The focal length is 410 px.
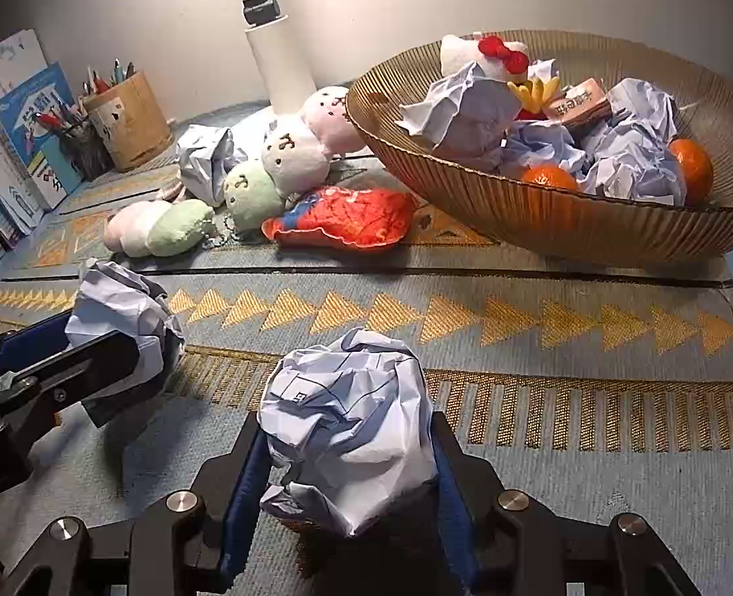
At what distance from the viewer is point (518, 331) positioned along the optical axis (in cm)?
16.8

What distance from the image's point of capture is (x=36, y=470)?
166 millimetres

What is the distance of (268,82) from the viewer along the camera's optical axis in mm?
366

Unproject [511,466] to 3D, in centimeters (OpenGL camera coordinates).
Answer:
(5.2, -5.8, -12.9)

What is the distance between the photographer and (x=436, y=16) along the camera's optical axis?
343 mm

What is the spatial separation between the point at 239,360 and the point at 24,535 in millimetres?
169

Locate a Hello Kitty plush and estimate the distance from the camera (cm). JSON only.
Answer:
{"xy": [475, 52], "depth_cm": 21.1}

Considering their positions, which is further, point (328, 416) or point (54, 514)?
point (54, 514)

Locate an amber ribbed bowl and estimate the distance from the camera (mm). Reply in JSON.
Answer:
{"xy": [601, 225], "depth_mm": 114}

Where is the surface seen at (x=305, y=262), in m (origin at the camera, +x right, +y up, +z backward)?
(-0.035, 0.020, -0.232)

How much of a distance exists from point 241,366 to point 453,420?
103 mm

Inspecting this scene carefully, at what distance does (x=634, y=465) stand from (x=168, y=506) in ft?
0.48

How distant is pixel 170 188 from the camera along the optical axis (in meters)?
0.35

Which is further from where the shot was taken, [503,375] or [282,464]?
[503,375]

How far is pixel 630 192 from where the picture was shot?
0.495 ft

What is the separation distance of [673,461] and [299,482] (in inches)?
5.20

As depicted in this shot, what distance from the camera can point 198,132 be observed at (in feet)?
0.93

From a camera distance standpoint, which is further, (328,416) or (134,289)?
(134,289)

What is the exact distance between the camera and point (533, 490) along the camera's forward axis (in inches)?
4.74
